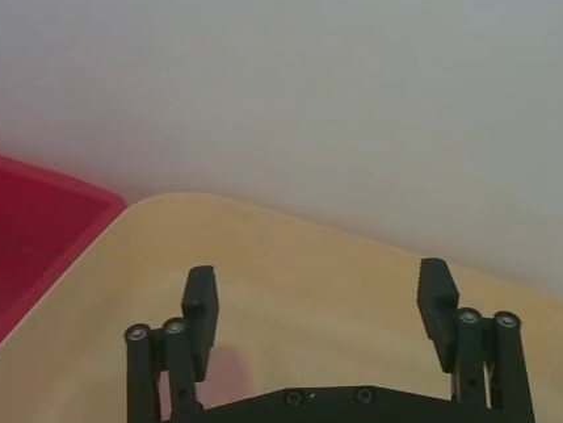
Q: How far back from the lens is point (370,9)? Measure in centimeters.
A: Point (370,9) appears at a camera distance of 29.1 cm.
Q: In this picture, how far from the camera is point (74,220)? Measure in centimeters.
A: The depth of point (74,220) is 35.8 cm.
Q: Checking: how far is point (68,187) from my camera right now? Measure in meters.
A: The depth of point (68,187) is 0.349 m.
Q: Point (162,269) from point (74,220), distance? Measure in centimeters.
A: The real-world distance between point (162,269) and point (74,220) is approximately 7.0 cm.
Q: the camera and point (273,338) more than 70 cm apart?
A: Nope
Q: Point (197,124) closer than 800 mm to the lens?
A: Yep
